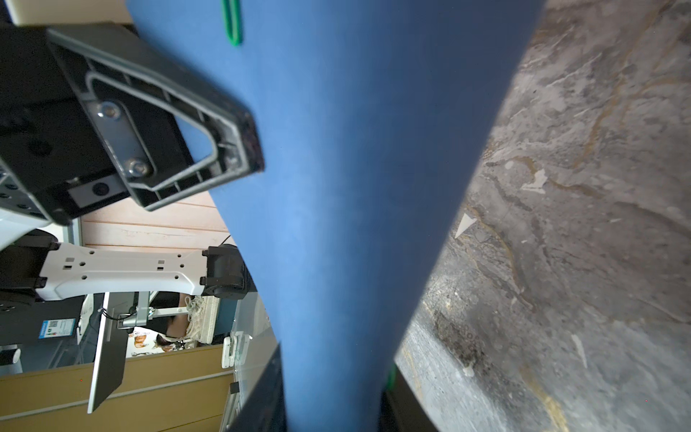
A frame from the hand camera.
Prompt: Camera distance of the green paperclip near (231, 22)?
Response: Measured from the camera, the green paperclip near (231, 22) is 52 mm away.

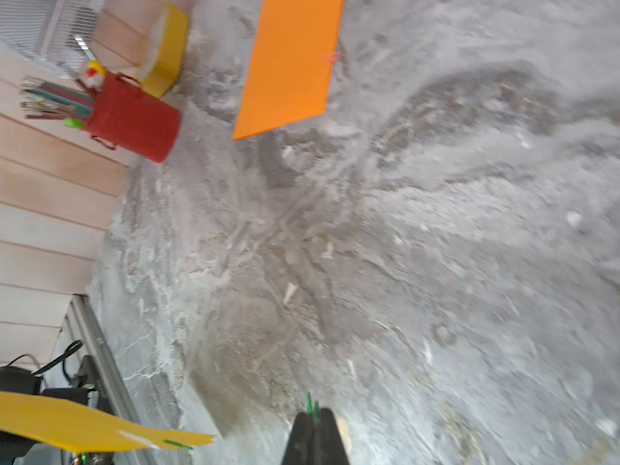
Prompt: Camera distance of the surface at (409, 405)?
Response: Measured from the camera, the surface at (409, 405) is 201 mm away.

